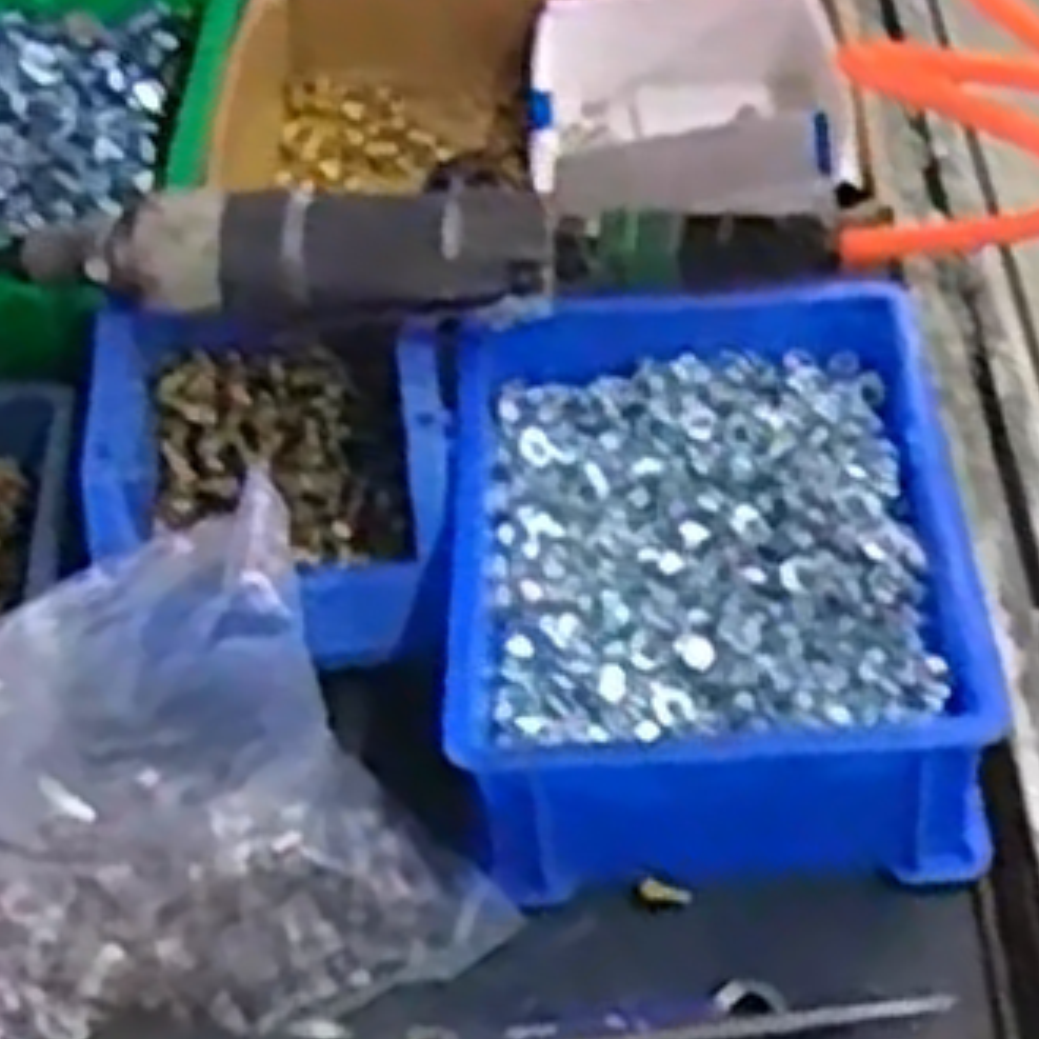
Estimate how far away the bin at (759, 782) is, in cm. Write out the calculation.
Edge pixels: (723, 294), (723, 880)
Actual size ≈ 17.8 cm
Size in pixels = 880 − 294 = 586 px
Focal length ≈ 2100 px
Distance = focal length × actual size / size in pixels = 2100 × 17.8 / 586 = 63.8 cm
